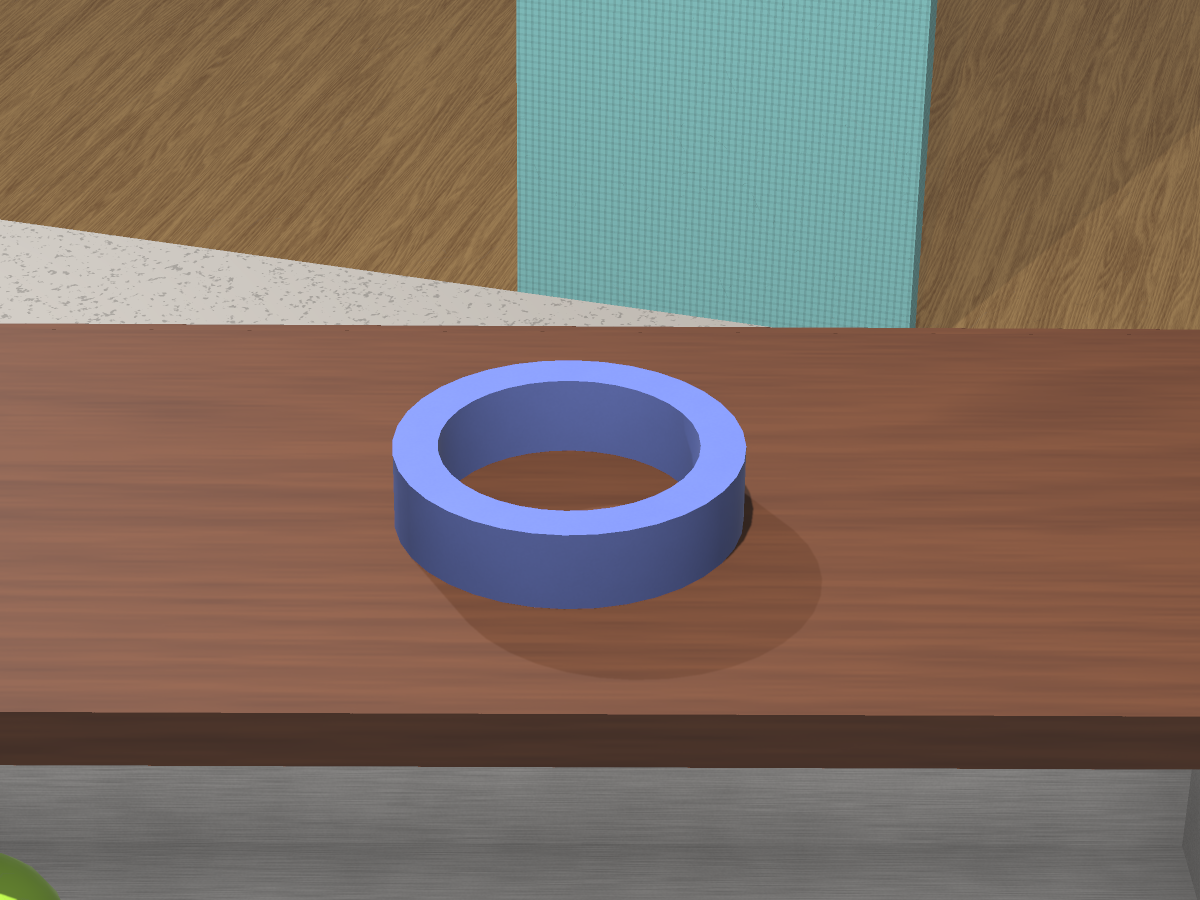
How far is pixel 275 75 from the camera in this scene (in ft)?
14.018

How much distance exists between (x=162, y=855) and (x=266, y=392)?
5.78 inches

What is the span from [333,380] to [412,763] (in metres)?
0.188

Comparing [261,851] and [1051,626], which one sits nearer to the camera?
[1051,626]

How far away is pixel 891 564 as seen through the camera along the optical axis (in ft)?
2.880

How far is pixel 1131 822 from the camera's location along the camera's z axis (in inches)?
37.44

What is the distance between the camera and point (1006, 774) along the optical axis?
3.090 feet

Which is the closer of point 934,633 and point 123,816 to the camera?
point 934,633

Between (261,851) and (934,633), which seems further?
(261,851)

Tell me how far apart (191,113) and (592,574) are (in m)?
3.386

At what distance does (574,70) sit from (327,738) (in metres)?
2.720

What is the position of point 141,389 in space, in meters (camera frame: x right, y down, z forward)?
(-0.144, -0.019, 0.964)

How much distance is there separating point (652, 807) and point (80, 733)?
0.207m

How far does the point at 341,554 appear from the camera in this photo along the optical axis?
2.887 feet

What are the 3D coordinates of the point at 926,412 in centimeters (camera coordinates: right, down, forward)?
(10.1, -1.2, 95.6)

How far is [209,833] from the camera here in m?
0.951

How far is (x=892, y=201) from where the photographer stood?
3.454 metres

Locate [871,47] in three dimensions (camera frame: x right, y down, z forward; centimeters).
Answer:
(29.8, -44.1, 337.2)

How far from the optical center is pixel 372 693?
819 millimetres

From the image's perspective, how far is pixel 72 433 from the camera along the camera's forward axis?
0.940 metres

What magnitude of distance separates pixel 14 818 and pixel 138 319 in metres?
0.900
